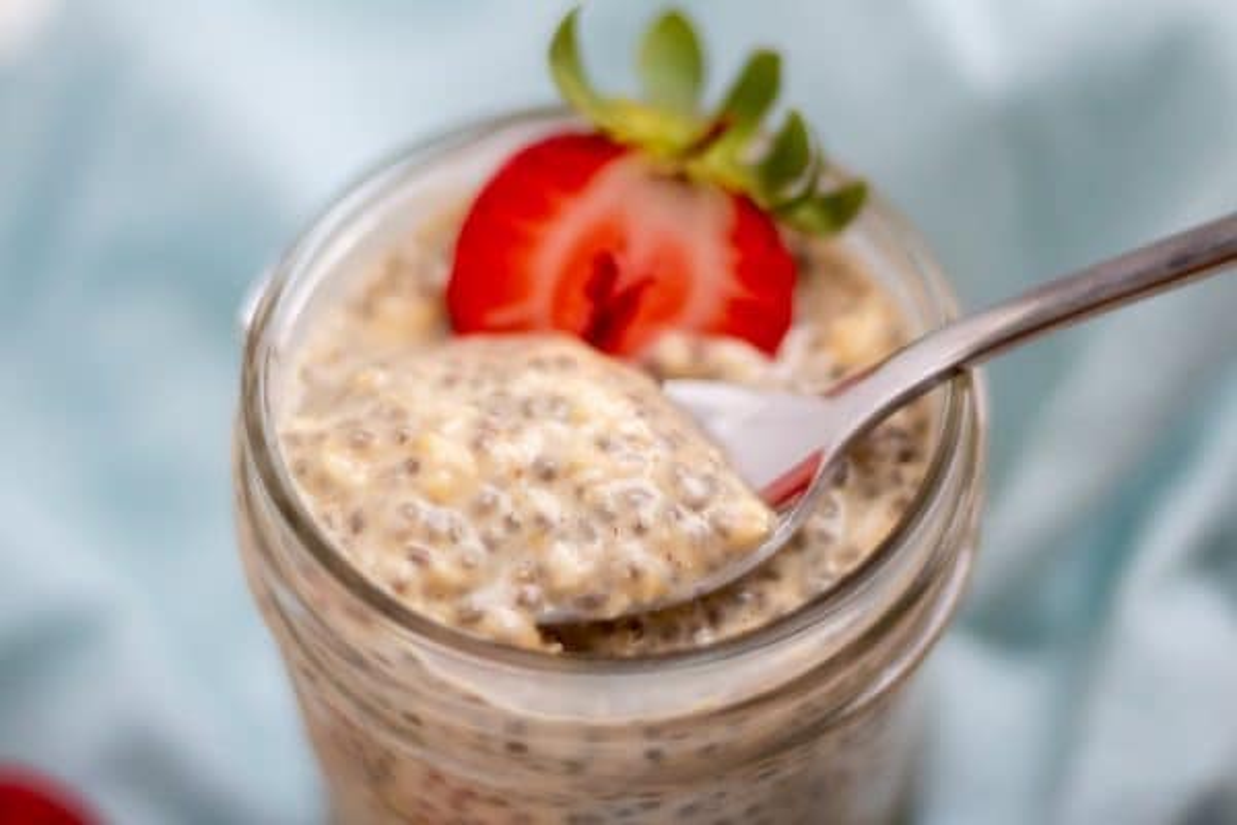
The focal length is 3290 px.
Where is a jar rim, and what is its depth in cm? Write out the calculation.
Position in the image: (481, 646)
Endpoints: (246, 361), (920, 522)
Span in the image = √((920 - 246)² + (522 - 361)²) = 693 px
True span ≈ 6.5 cm
Depth = focal length · true span / span in the image = 3290 · 6.5 / 693 = 30.9 cm
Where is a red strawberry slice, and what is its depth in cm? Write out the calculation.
Position in the image: (617, 254)
Endpoints: (460, 234), (790, 275)
Span in the image = √((790 - 460)² + (275 - 234)²) = 333 px
True span ≈ 3.3 cm
Depth = focal length · true span / span in the image = 3290 · 3.3 / 333 = 32.6 cm
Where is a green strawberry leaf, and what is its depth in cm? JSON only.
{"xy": [673, 64], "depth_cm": 32.5}
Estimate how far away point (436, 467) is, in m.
0.299
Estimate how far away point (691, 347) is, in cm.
32.2
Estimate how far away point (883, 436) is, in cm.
31.7
